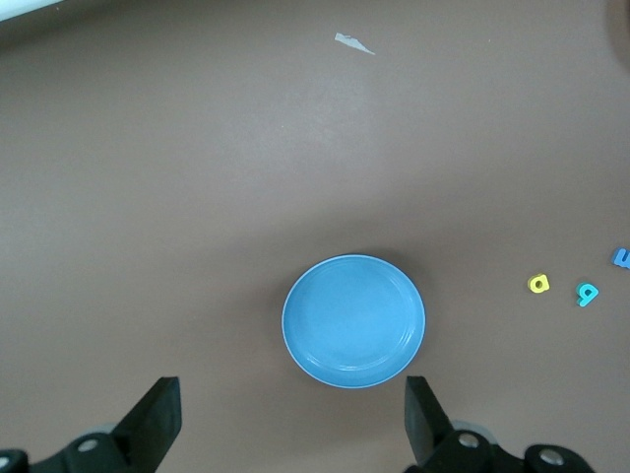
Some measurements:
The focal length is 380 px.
By how much does the camera's distance to pixel (384, 444) exceed its distance to pixel (454, 15)? Answer in a sentence. Answer: The difference in camera distance, pixel (384, 444) minus pixel (454, 15), is 4.5 inches.
Let me know the depth of pixel (427, 362). Answer in a sentence. Answer: The distance from the camera to pixel (427, 362) is 22.1 inches.
Is distance camera to pixel (482, 96) smaller than 10 inches? Yes or no? Answer: No.
What's the z-distance of pixel (210, 242) from the camera? Answer in a sentence. Answer: The camera sees pixel (210, 242) at a depth of 20.9 inches.
Find the distance between pixel (90, 233) and the camera. Answer in a sentence. Answer: The camera is separated from pixel (90, 233) by 20.8 inches.
How far is pixel (331, 269) from where the picture was taken? Answer in a sentence. Answer: The z-distance from the camera to pixel (331, 269) is 20.8 inches.
